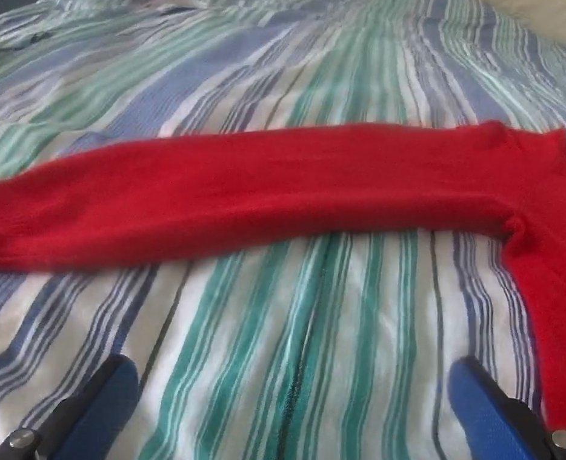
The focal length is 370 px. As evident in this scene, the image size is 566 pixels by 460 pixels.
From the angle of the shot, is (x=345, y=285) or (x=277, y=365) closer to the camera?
(x=277, y=365)

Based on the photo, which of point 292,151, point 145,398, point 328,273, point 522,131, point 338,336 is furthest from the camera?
point 522,131

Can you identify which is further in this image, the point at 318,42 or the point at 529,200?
the point at 318,42

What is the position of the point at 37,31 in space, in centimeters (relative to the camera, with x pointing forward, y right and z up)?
(48.6, -43.1, 35.6)

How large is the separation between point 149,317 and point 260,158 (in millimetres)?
112

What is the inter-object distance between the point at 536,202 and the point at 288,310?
209 mm

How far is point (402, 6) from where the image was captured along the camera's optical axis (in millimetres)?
1065

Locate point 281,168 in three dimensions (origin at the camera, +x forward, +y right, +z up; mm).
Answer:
(207, -1, 35)

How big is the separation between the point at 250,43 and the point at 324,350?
0.414 meters

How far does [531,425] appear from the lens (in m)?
0.063

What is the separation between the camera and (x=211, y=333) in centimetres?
13.4

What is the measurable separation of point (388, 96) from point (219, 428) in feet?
1.096

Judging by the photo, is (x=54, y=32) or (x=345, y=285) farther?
(x=54, y=32)

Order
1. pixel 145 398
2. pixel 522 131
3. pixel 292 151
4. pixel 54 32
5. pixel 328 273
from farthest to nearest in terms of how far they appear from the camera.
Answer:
1. pixel 54 32
2. pixel 522 131
3. pixel 292 151
4. pixel 328 273
5. pixel 145 398

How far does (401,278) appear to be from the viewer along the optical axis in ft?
0.549

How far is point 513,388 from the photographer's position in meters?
0.130

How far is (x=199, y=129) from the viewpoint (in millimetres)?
245

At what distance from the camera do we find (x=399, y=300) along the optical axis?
0.157 m

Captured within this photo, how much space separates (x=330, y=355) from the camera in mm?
133

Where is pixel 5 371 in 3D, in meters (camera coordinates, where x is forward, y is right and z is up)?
(0.104, -0.104, -0.051)

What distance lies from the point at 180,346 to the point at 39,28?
0.703m

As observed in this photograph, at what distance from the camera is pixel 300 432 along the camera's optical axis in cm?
10.9

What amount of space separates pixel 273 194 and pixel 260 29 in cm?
41.7
